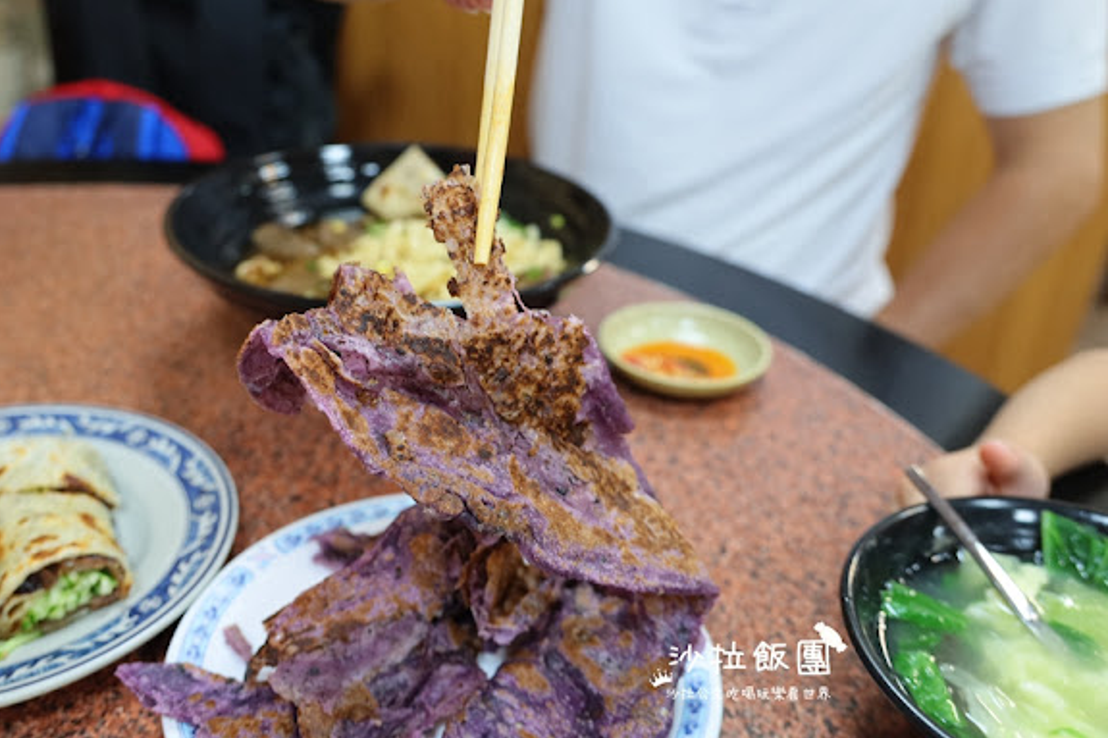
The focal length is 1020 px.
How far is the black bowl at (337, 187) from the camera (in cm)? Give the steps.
Opposite edges: (165, 235), (611, 218)
Actual size parallel to the image plane: about 29.2 cm
Apparent size = sqrt((611 - 165)^2 + (235 - 218)^2) = 446 px
Depth = focal length * actual size / apparent size = 1020 * 29.2 / 446 = 66.8 cm
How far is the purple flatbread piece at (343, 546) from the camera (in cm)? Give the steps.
Opposite edges: (318, 553), (378, 536)
Actual size parallel to the image plane: about 2.5 cm
Apparent size = sqrt((378 - 318)^2 + (553 - 536)^2) = 62 px
Depth = focal length * actual size / apparent size = 1020 * 2.5 / 62 = 41.1 cm
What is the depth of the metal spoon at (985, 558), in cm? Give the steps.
Opposite edges: (905, 468), (1061, 653)
Actual size parallel to the image plane: about 9.0 cm
Apparent size = sqrt((1061 - 905)^2 + (653 - 468)^2) = 242 px
Depth = focal length * actual size / apparent size = 1020 * 9.0 / 242 = 37.9 cm
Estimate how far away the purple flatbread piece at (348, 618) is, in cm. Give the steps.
Opposite edges: (275, 690), (472, 534)
Actual size parallel to the image plane: about 8.8 cm
Apparent size = sqrt((472 - 275)^2 + (690 - 534)^2) = 251 px
Depth = focal length * actual size / apparent size = 1020 * 8.8 / 251 = 35.8 cm
